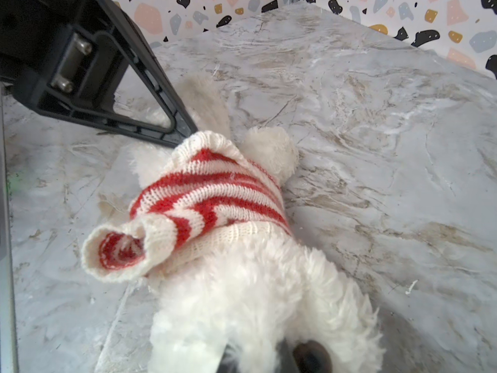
- Would the dark eye have to move left to line up with the gripper?
- Yes.
- The dark eye stays where it is. Does the red-and-white striped sweater at (214, 188) need to be moved left or right to reach it?
- Right.
- Does sliding the dark eye across to the red-and-white striped sweater at (214, 188) bring it closer to the camera or take it farther from the camera?
- Farther.
- Does the dark eye need to move down or up in the image so that it reaches the red-and-white striped sweater at (214, 188)?
- Up.
